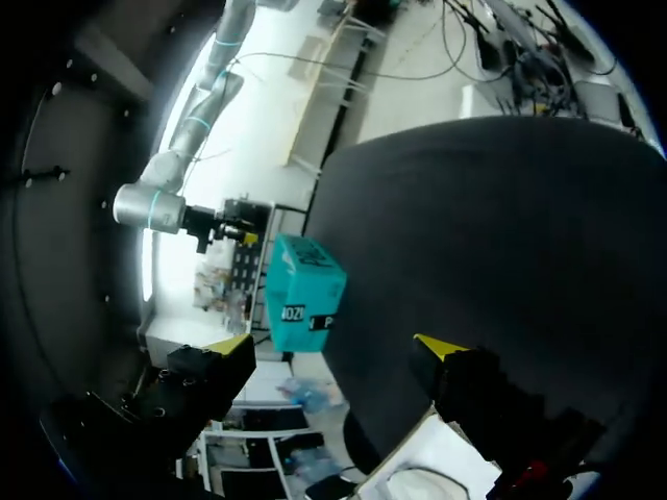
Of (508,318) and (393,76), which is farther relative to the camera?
(393,76)

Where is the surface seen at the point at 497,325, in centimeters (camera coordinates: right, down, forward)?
(22.1, 9.5, 22.7)

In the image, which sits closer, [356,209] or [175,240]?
[356,209]

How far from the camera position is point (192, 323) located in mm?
3169

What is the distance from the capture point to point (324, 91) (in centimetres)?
274.2

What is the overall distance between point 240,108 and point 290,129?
84.4 cm

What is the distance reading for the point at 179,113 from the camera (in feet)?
6.417

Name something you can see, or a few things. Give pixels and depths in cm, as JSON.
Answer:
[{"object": "shoebox", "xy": [301, 298], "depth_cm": 58.0}]

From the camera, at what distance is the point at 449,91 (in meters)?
1.175

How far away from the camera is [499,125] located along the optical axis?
0.780 feet

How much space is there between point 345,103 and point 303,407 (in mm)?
4044

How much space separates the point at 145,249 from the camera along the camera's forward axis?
2243 millimetres

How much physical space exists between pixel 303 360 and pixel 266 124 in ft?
11.205

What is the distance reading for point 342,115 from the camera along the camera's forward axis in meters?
2.984

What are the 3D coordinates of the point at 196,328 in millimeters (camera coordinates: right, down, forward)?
(-2366, 1256, 3097)

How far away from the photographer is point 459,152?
0.323m

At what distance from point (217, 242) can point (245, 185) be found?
0.888 meters

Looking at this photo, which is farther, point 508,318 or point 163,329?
point 163,329
